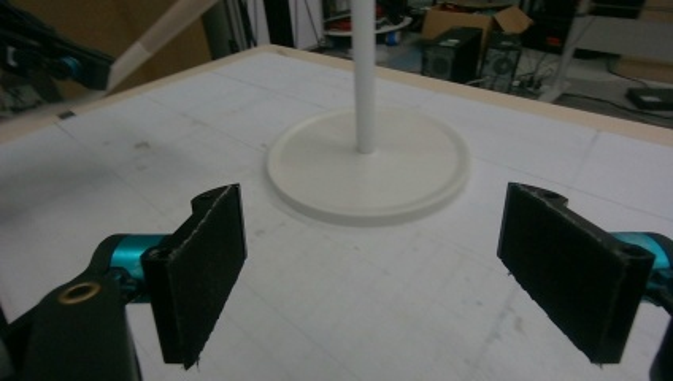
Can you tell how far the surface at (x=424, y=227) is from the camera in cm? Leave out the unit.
28.3
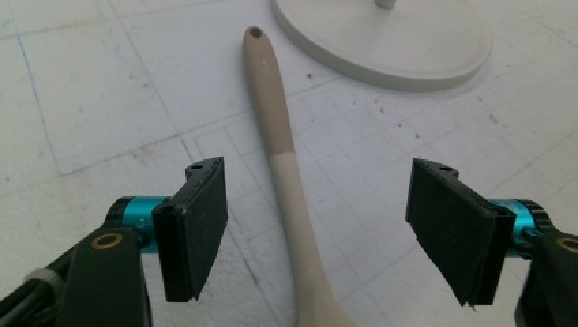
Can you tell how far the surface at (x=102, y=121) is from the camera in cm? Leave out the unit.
17.8
